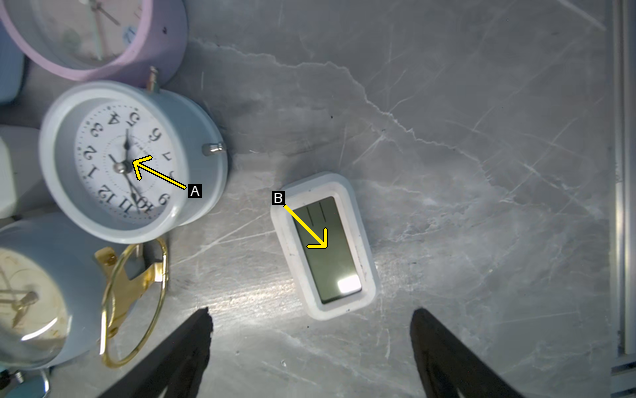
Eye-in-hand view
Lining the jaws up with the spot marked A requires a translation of 10.1 centimeters left and 4.7 centimeters up.
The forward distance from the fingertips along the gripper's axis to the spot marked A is 5.7 centimeters.
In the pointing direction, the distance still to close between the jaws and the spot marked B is 5.3 centimeters.
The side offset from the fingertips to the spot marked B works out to 0.8 centimeters right.
